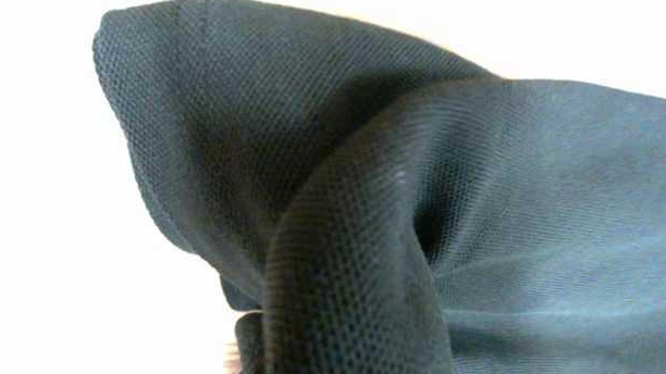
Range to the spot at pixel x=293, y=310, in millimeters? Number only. 64
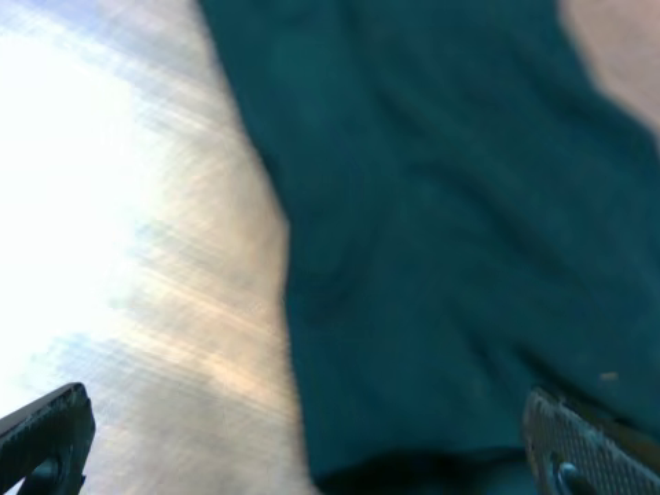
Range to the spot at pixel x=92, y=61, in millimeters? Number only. 199
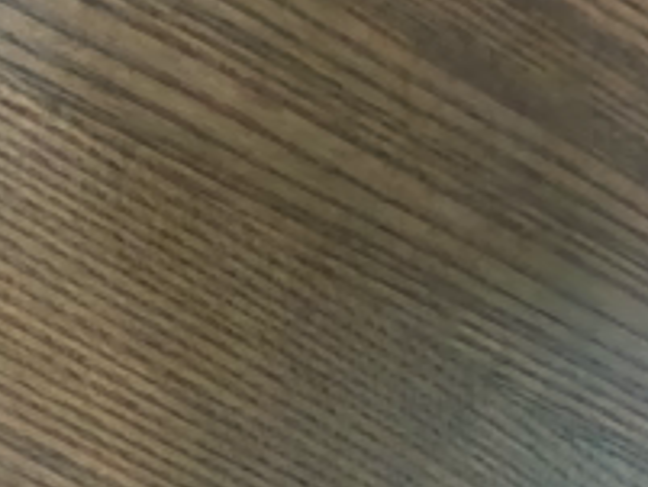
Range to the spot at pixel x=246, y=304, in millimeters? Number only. 145
